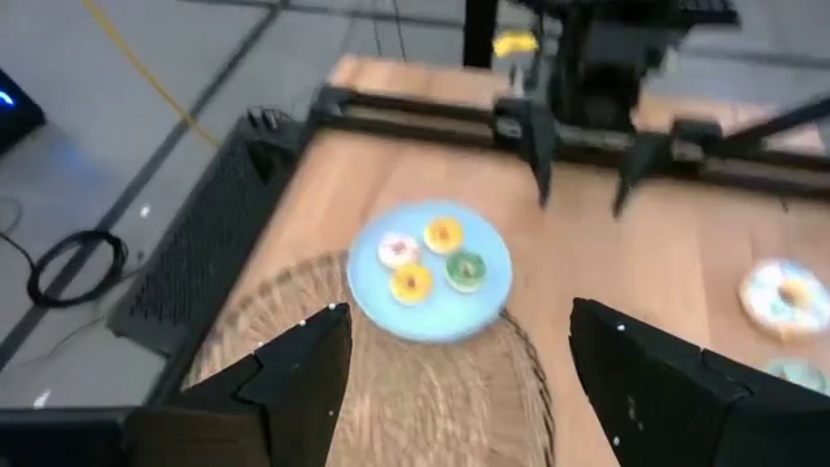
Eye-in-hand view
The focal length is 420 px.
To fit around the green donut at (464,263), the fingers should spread 4 cm.
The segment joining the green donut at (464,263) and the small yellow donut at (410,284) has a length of 7 cm.
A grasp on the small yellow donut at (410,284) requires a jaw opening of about 5 cm.
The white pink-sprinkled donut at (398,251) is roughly 5 cm across.
